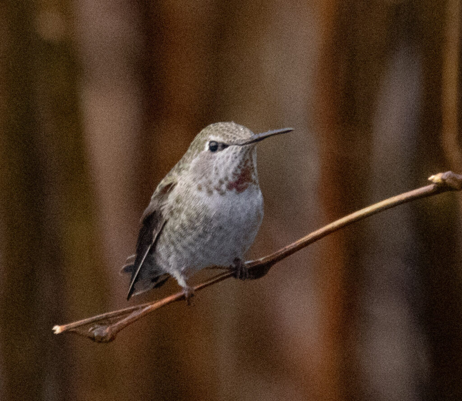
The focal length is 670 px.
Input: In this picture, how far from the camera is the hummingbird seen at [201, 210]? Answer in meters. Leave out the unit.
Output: 0.188
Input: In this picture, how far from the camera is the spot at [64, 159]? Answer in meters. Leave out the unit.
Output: 0.196
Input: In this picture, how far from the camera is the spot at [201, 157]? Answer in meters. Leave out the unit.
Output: 0.188
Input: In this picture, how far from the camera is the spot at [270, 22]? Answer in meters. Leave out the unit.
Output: 0.184
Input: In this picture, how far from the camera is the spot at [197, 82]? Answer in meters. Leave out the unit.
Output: 0.191
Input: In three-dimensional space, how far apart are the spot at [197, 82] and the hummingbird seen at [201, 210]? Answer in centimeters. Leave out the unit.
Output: 3.7
